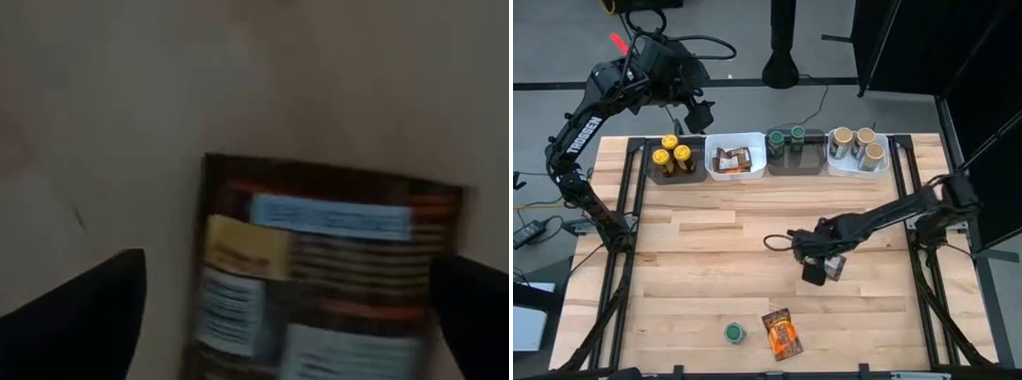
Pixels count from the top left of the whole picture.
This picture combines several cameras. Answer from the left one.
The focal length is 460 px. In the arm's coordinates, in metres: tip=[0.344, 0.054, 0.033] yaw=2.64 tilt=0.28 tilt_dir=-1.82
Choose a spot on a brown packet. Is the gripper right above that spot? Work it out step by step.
Brown packet: pixel (319, 304)
Where the gripper would land: (292, 240)
Offset right in the image ≈ 0.007 m
Offset up in the image ≈ -0.020 m
Image right, in the arm's axes = (cos(yaw), sin(yaw)) = (cos(2.64), sin(2.64)) = (-0.877, 0.481)
Image up, in the arm's axes = (-sin(yaw), cos(yaw)) = (-0.481, -0.877)
Move = offset right · image right + offset up · image up = 0.007 · (-0.877, 0.481) + (-0.020) · (-0.481, -0.877) = (0.003, 0.021) m
New position = tip + move = (0.344, 0.054) + (0.003, 0.021) = (0.347, 0.075) m
Length of the move = √(0.003² + 0.021²) = 0.021 m
Lined up (within 0.02 m)? 0.021 ≥ 0.02, so no
